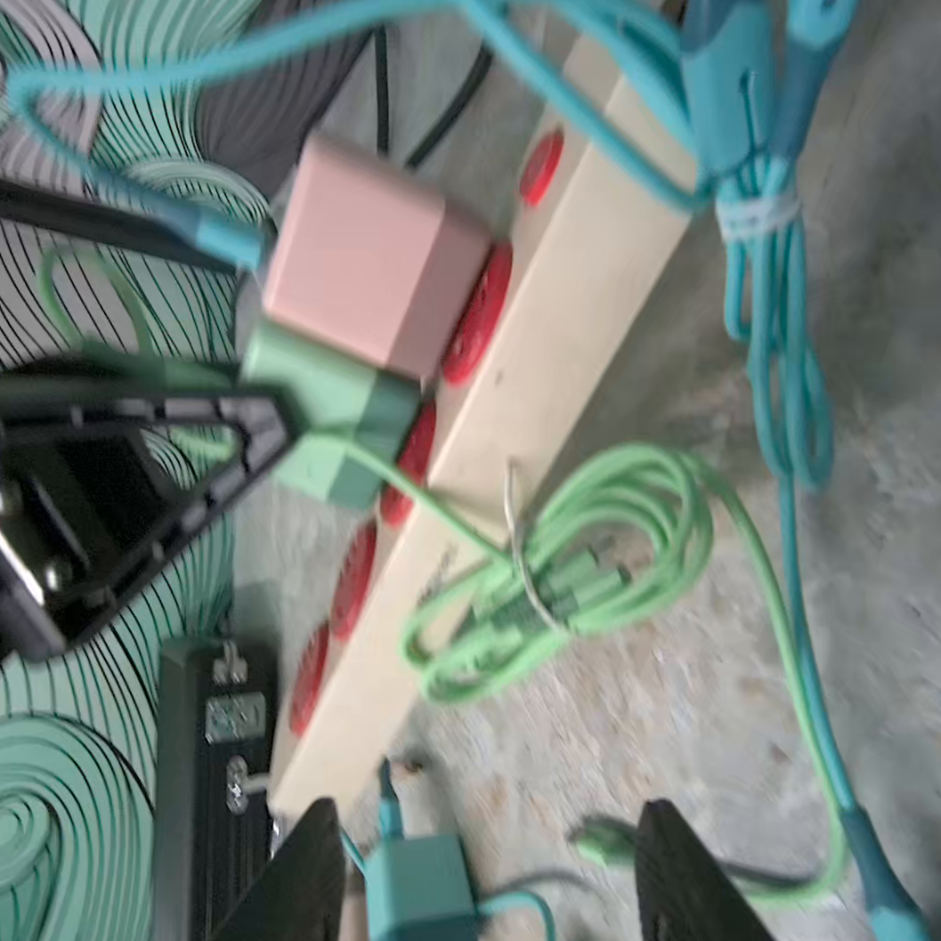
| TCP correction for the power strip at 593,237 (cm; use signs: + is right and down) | (2.3, -7.6) |
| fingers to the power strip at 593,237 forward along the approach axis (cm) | 7.8 |
